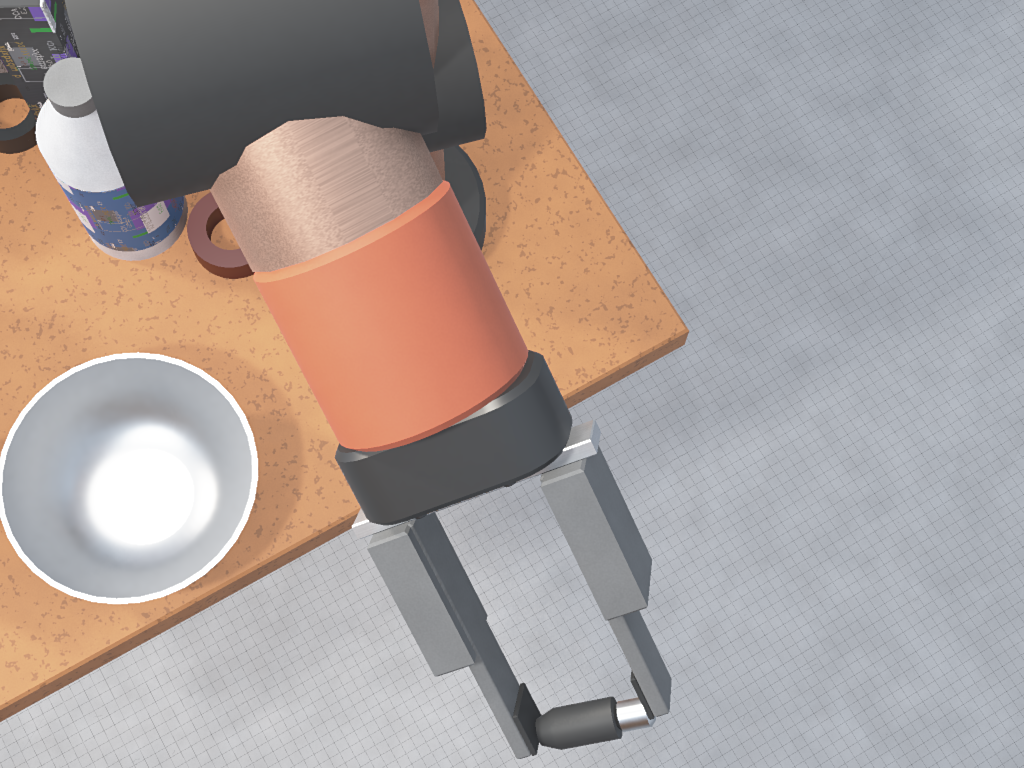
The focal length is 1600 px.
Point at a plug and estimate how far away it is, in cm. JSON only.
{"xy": [590, 722], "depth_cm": 59.0}
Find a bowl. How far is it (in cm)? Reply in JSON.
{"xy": [127, 478], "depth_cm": 97.5}
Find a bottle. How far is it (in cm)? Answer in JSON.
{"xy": [97, 173], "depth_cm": 90.9}
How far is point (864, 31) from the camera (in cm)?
214.9
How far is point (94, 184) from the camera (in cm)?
91.8
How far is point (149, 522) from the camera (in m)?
0.967
